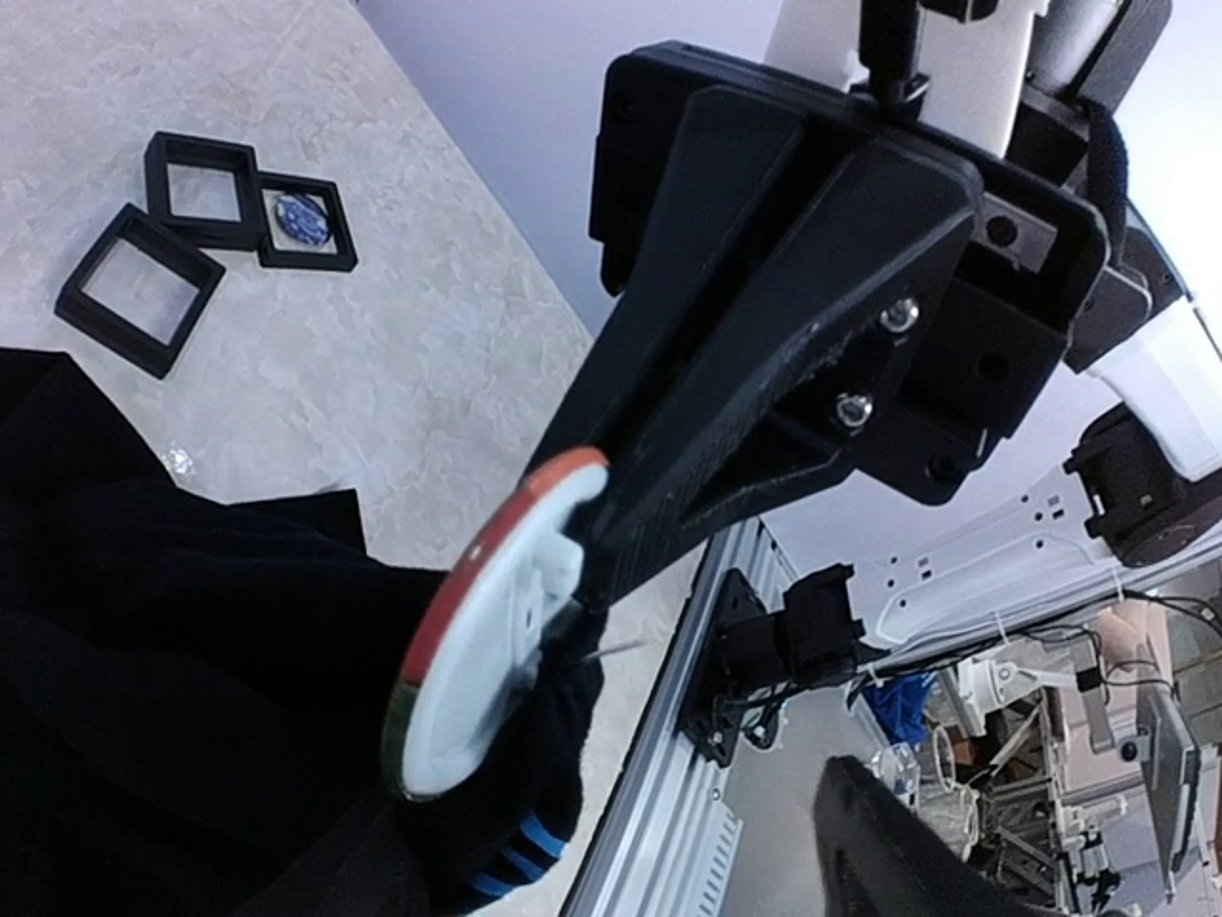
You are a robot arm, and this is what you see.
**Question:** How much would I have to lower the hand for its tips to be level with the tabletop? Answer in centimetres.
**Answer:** 23.3

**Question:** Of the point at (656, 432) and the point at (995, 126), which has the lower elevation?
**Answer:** point at (656, 432)

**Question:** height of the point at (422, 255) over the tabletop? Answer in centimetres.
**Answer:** 0.0

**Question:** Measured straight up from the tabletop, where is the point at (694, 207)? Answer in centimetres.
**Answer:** 27.6

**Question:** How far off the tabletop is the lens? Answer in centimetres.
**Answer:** 30.3

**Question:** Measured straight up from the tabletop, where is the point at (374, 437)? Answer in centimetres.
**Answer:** 0.0

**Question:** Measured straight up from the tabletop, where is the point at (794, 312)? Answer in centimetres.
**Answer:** 28.4

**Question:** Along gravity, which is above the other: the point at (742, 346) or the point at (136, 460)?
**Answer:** point at (742, 346)

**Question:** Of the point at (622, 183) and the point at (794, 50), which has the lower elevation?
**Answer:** point at (622, 183)

